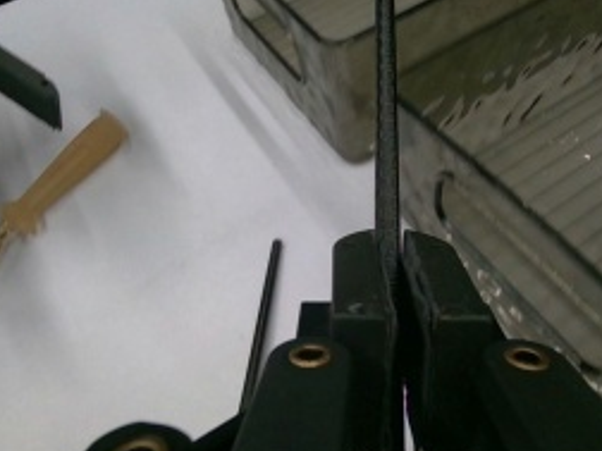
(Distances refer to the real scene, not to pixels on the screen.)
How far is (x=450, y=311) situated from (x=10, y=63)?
24.3cm

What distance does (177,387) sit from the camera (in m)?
0.222

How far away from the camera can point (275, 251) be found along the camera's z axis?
24.8 centimetres

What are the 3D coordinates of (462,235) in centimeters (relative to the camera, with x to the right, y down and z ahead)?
(6.3, 0.4, 19.9)

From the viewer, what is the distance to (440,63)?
0.649ft

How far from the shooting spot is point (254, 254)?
252 mm

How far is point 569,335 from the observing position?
0.561ft

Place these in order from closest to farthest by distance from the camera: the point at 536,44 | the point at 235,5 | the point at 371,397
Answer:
the point at 371,397 < the point at 536,44 < the point at 235,5

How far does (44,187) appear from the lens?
0.286m

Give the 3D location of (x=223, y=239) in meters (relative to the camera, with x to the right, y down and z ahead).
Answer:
(-0.038, 0.007, 0.260)

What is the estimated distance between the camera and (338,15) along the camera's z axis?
340 millimetres

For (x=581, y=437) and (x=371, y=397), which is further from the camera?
(x=371, y=397)

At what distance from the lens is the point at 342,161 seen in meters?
0.274

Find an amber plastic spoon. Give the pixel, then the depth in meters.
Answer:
[10,227], 0.282 meters

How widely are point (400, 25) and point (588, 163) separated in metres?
0.116

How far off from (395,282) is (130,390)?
17.1 cm

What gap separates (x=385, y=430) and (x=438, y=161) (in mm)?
125
